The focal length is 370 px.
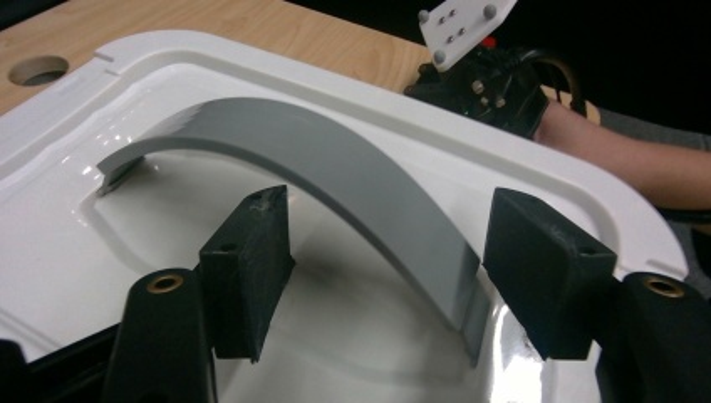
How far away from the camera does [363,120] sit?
166 millimetres

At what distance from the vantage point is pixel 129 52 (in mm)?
164

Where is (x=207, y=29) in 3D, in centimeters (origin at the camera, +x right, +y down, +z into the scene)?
(-17.1, -19.8, 41.7)

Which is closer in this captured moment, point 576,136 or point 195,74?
point 195,74

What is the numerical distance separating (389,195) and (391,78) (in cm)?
32.2

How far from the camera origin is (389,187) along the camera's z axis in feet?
0.319

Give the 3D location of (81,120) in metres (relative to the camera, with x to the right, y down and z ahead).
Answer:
(-0.113, -0.034, 0.149)

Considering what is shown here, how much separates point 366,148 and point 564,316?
6.1cm

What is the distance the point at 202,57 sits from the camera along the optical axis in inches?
6.74

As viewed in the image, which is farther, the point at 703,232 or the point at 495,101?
the point at 703,232

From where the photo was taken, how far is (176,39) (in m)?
0.174

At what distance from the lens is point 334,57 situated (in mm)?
401

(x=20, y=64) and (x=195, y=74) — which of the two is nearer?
(x=195, y=74)

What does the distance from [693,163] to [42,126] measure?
1.263 feet

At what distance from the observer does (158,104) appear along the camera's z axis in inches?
6.34

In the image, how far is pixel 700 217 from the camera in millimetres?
277

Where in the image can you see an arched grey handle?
(319, 155)
